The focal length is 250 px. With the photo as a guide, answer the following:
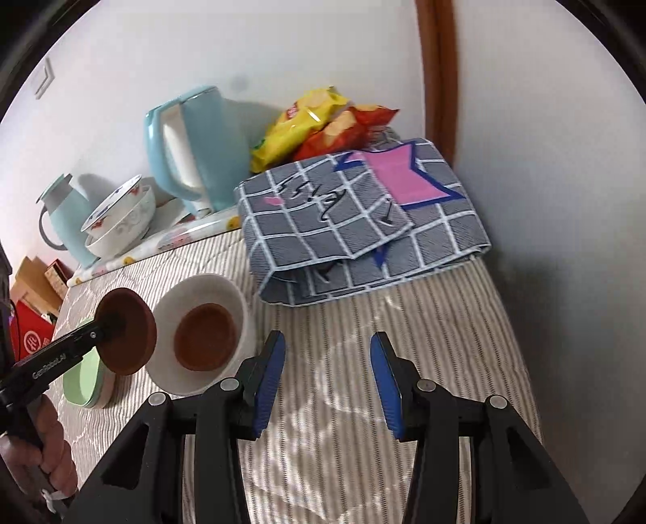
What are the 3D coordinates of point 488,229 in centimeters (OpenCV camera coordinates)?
(29.4, -8.4, 38.4)

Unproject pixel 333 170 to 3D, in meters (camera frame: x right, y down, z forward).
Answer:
(0.006, -0.122, 0.273)

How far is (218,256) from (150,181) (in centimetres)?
33.6

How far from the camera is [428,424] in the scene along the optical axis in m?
0.06

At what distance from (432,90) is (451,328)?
0.42 m

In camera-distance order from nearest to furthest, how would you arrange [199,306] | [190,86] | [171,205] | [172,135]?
[199,306], [172,135], [190,86], [171,205]

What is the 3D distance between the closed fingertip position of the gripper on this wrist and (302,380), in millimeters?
101

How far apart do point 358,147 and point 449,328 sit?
9.51 inches

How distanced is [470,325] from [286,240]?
195mm

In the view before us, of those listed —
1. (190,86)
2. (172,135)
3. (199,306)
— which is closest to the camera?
(199,306)

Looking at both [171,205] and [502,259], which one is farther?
[171,205]

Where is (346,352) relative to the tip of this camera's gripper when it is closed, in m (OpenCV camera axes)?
(0.015, 0.034, 0.088)

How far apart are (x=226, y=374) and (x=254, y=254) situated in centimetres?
11.2

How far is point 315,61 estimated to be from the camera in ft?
1.03

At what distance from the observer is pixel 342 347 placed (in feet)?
0.72

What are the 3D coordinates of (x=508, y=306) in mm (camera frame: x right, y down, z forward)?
(320, 57, 357)

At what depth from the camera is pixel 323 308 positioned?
247 millimetres

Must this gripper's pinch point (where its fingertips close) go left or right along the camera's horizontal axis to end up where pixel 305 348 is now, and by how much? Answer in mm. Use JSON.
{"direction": "left", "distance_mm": 23}

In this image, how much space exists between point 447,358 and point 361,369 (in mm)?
78

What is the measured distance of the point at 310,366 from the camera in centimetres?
21.4

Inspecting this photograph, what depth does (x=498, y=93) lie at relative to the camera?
8.69 inches

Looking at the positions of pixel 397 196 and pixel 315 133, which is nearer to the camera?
pixel 397 196

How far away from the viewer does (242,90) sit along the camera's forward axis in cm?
33.7

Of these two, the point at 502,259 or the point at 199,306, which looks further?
the point at 502,259

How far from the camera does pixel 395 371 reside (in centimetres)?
8.6

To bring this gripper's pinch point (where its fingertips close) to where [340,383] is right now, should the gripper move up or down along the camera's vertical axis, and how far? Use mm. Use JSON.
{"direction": "down", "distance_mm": 58}

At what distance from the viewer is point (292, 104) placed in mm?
377
